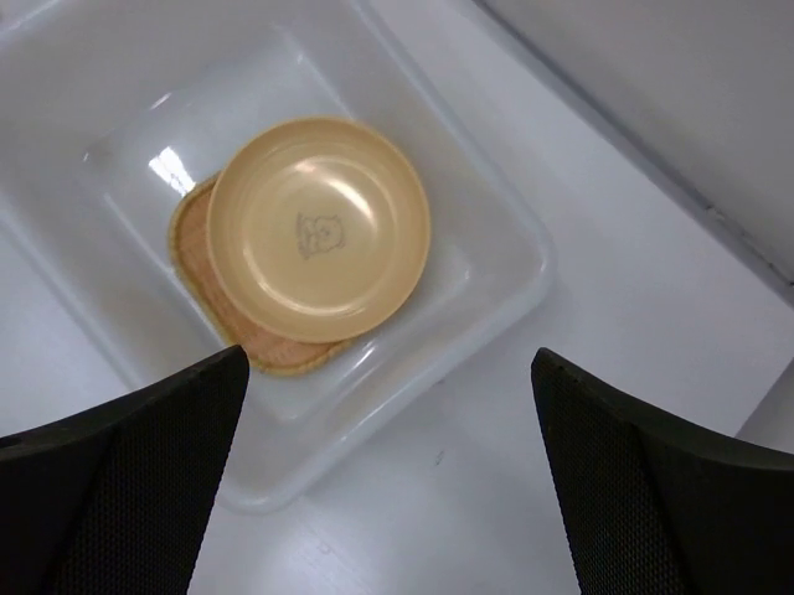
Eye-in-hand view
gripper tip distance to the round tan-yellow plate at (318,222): 31 cm
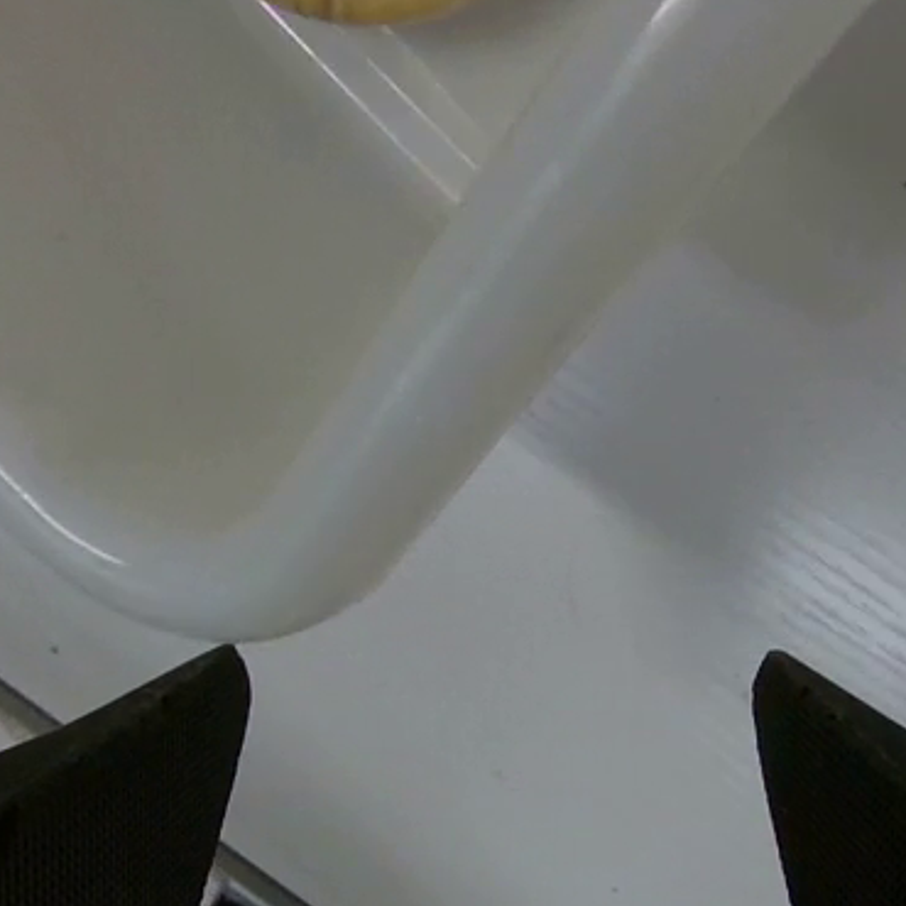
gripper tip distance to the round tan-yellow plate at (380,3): 13 cm
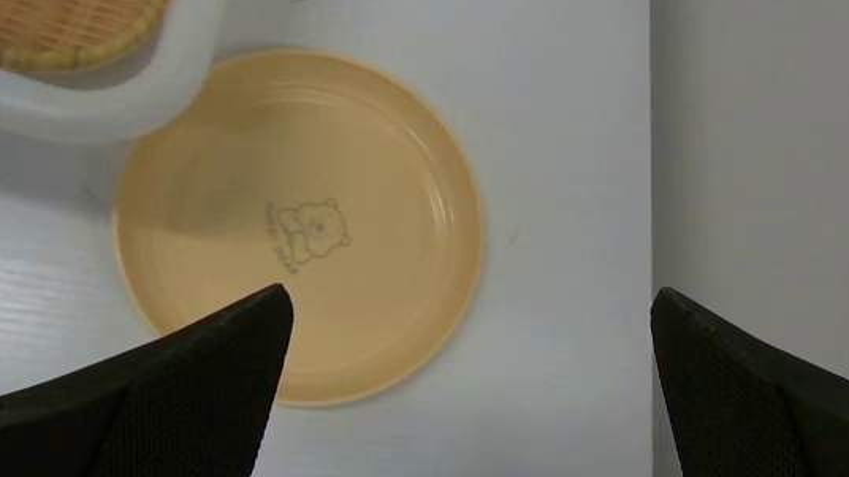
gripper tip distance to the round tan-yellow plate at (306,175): 24 cm
